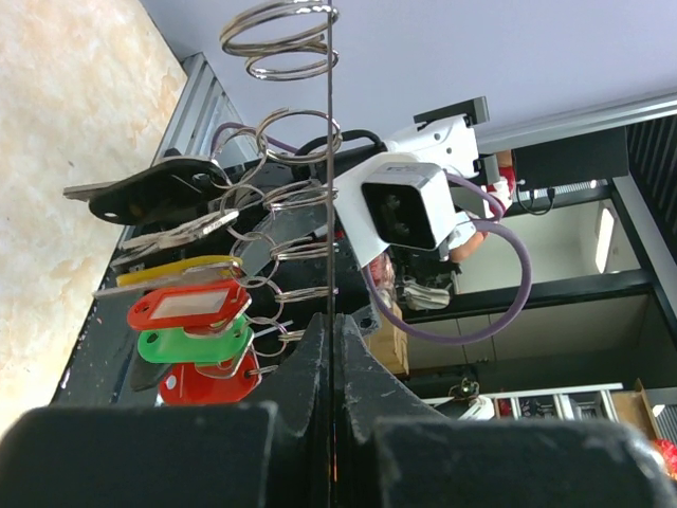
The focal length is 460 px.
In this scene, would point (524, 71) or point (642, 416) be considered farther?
point (642, 416)

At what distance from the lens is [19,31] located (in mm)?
405

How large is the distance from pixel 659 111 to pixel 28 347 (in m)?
0.95

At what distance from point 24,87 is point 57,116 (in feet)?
0.12

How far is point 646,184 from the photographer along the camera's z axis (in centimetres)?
412.0

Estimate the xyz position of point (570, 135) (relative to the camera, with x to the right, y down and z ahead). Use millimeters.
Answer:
(418, -212, 823)

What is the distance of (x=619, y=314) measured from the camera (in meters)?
4.03

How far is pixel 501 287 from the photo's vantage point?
13.901 ft

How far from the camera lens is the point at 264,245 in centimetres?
22.6

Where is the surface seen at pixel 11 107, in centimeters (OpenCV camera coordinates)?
(-28.2, -12.6, 38.5)

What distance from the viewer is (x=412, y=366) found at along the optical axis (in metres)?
4.34

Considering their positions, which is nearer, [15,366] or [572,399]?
[15,366]

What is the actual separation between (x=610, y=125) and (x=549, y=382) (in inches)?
147.29

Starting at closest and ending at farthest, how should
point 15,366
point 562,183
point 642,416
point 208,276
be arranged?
point 208,276 → point 15,366 → point 562,183 → point 642,416

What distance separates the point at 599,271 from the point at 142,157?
4433 mm

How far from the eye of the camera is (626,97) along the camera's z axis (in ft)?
2.52

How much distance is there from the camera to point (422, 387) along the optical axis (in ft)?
13.84

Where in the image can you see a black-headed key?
[162,185]
